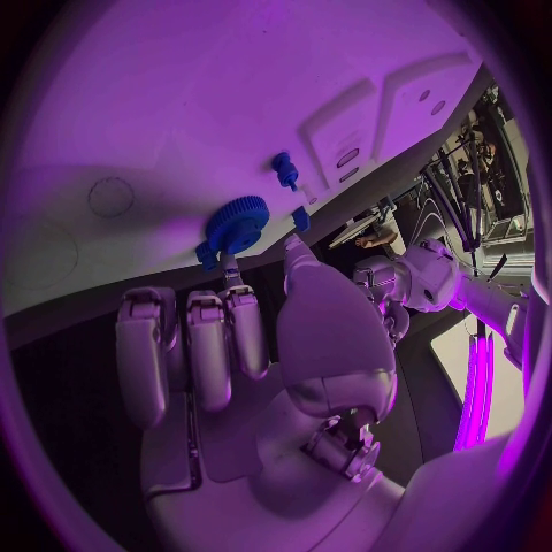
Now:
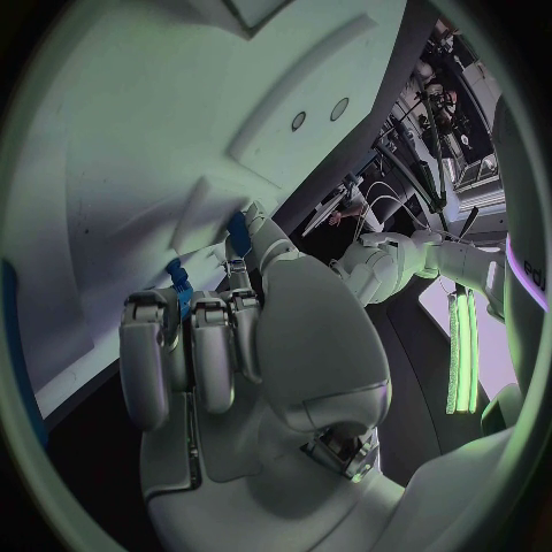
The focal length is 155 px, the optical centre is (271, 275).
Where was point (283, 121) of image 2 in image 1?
[419, 87]
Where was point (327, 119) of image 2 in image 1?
[429, 109]
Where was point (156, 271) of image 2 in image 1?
[267, 150]
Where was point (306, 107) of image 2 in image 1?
[430, 88]
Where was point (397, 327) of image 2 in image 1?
[404, 366]
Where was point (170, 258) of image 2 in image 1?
[287, 145]
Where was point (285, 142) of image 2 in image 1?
[409, 106]
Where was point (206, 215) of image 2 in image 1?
[351, 117]
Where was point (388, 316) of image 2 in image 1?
[396, 353]
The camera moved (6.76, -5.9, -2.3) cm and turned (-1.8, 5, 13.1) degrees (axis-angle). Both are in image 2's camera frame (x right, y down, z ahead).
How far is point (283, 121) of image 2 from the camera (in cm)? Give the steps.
In image 1: (419, 87)
Lens distortion: too large to triangulate
Depth ≈ 7.3 cm
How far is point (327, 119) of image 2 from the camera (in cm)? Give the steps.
In image 1: (429, 109)
Lens distortion: too large to triangulate
Depth ≈ 9.7 cm
